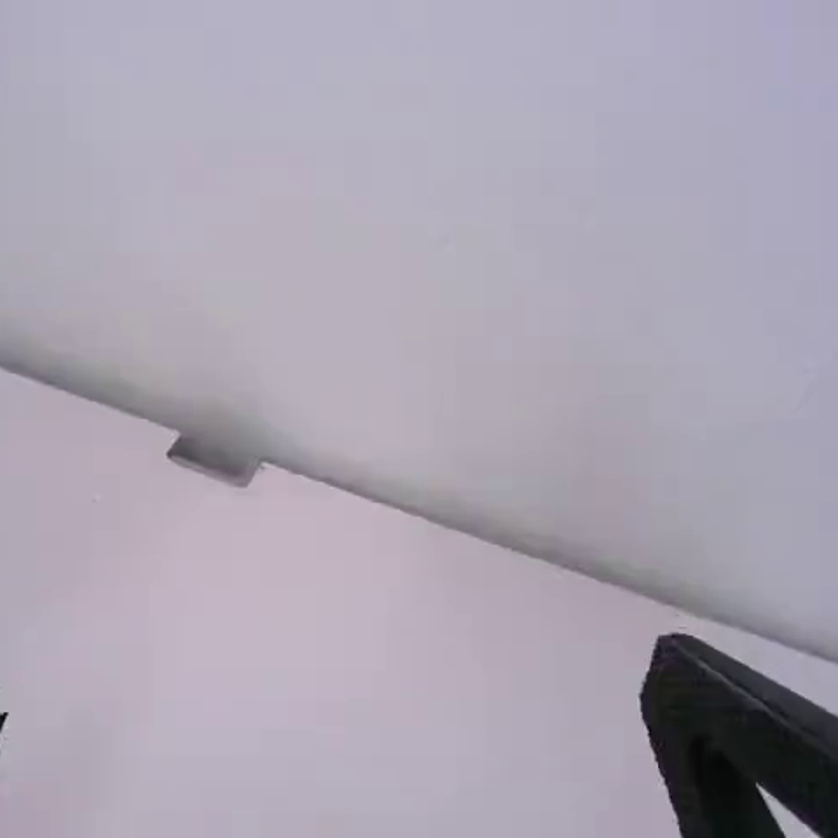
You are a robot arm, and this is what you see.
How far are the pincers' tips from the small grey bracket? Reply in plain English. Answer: The fingertips are 0.420 metres from the small grey bracket.
